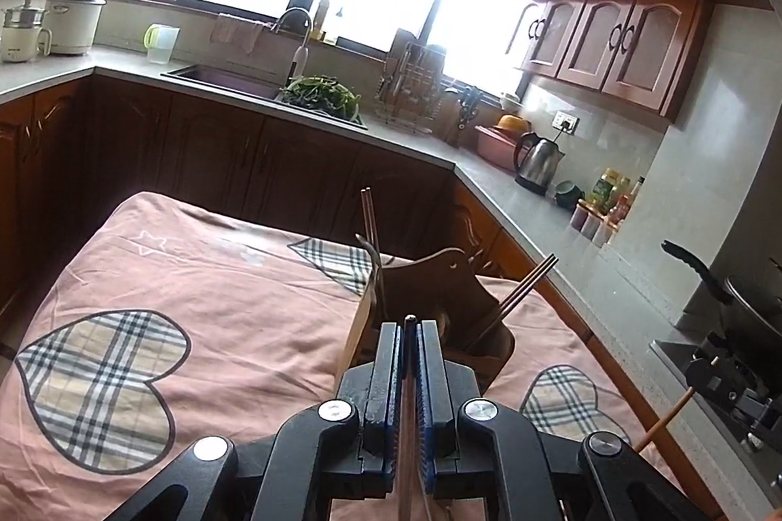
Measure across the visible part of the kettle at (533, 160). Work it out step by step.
True size ~ 19.4 cm
Opposite edges: (514, 151), (555, 171)
Size in pixels = sqrt((555 - 514)**2 + (171 - 151)**2) = 46 px
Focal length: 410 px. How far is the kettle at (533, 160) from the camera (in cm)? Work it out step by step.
Distance from the camera = focal length * true size / size in pixels = 410 * 19.4 / 46 = 172.9 cm
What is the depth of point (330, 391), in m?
0.409
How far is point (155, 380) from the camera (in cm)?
31.2
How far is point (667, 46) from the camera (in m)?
0.935
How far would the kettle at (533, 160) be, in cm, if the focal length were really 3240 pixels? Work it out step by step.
Distance from the camera = focal length * true size / size in pixels = 3240 * 19.4 / 46 = 1366.4 cm
